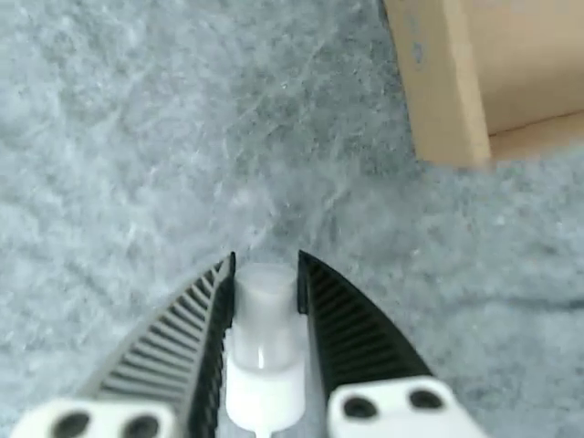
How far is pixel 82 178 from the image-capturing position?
6.82 inches

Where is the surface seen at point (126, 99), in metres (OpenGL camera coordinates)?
(-0.067, 0.050, -0.168)

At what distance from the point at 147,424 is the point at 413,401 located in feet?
0.16

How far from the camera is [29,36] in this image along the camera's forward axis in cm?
16.3

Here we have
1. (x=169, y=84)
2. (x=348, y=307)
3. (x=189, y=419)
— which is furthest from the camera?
(x=169, y=84)

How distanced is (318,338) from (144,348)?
40mm

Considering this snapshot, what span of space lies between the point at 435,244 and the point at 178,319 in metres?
0.12

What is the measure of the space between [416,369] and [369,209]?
0.10 m

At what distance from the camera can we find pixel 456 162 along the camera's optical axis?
5.34 inches

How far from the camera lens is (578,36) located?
0.531 feet

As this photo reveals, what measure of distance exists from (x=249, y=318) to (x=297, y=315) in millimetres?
15

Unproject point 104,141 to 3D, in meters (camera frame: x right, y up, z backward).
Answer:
(-0.077, 0.033, -0.171)

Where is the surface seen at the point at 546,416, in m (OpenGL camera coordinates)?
(0.119, -0.090, -0.191)

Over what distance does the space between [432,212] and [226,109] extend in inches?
3.80

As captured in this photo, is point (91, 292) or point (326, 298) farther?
point (91, 292)

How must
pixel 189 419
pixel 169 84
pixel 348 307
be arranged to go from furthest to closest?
pixel 169 84 → pixel 348 307 → pixel 189 419

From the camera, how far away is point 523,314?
0.18 metres

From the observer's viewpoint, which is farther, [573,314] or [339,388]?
[573,314]

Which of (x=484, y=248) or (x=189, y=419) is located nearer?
(x=189, y=419)

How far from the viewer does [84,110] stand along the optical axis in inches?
6.63

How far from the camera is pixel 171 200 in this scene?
0.573 ft

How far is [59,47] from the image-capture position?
16.4 cm

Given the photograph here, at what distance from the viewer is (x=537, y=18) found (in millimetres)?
161
